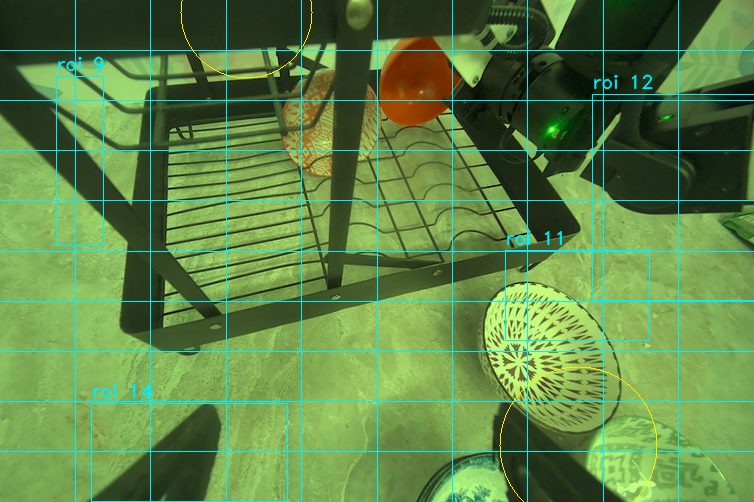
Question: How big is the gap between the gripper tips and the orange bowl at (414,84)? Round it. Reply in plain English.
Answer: It measures 0.39 m.

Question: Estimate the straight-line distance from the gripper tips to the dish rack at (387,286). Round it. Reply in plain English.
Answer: It measures 0.15 m.

